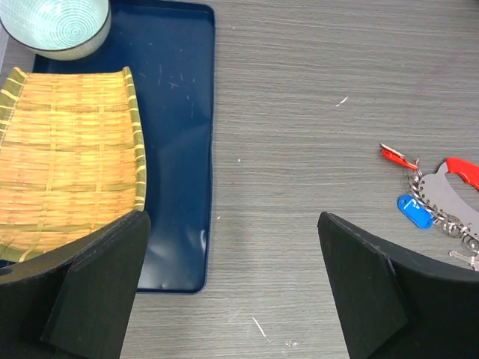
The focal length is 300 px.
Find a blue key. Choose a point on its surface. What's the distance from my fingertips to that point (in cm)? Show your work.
Where the fingertips would meet: pixel (233, 217), depth ≈ 14.9 cm
Blue key: pixel (408, 205), depth ≈ 35.8 cm
Forward = object depth − fingertip depth = 35.8 − 14.9 = 20.9 cm
Right of the fingertips ≈ 21.0 cm
Down from the fingertips ≈ 1.2 cm
Total distance = √(forward² + right² + down²) = √(20.9² + 21.0² + 1.2²) = 29.7 cm
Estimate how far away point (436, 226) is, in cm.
35.7
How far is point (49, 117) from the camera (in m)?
0.320
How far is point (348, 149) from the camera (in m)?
0.367
